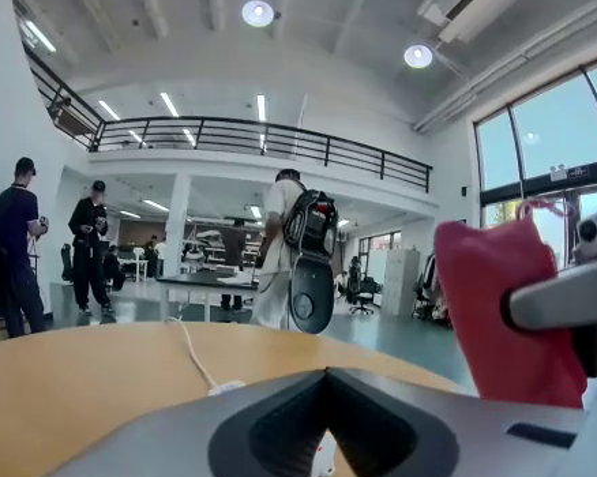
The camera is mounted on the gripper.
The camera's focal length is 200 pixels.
1. farther from camera: point (x=233, y=90) than point (x=221, y=236)?
yes
2. please estimate depth for point (x=454, y=202)
Reply in plain English.
Roughly 4.10 m from the viewpoint.
3. How far back from the lens is point (x=270, y=166)? Reply in plain English.
I'd estimate 3.95 m.
4. From where this photo was taken, how far away is point (x=334, y=136)? Reply in plain English.
About 4.61 m from the camera.
5. Which one's further back, point (x=164, y=341) or point (x=179, y=244)? Reply in plain English.
Point (x=179, y=244) is more distant.
